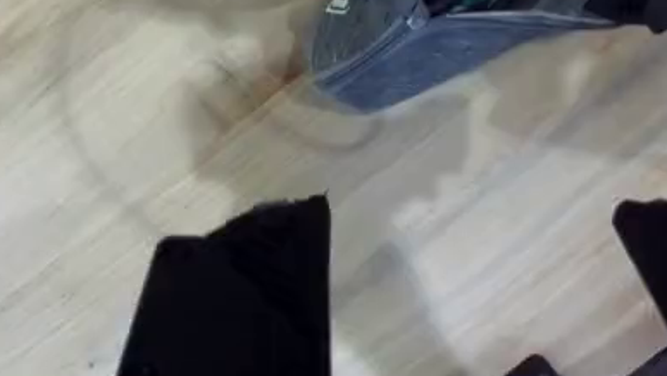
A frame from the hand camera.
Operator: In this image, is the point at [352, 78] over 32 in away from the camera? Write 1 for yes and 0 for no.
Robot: 0
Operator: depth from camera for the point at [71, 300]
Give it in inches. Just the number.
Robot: 17.5
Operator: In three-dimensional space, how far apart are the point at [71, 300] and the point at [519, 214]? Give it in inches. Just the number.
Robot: 13.2
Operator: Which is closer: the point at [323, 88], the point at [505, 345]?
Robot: point at [323, 88]
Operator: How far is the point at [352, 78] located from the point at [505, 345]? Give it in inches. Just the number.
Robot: 10.2
